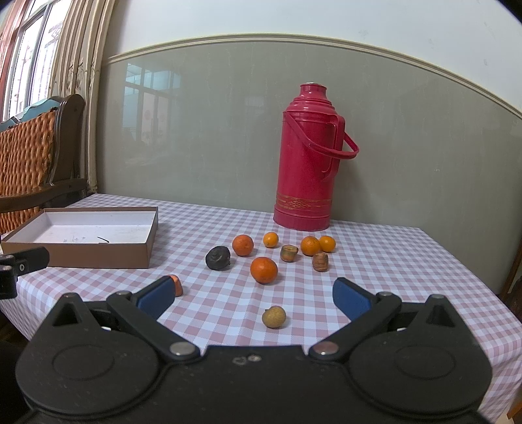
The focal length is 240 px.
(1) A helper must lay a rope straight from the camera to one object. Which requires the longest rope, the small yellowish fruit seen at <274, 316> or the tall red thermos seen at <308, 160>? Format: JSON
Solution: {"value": "the tall red thermos"}
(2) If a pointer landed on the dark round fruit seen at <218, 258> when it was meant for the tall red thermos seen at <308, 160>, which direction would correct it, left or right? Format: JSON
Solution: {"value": "right"}
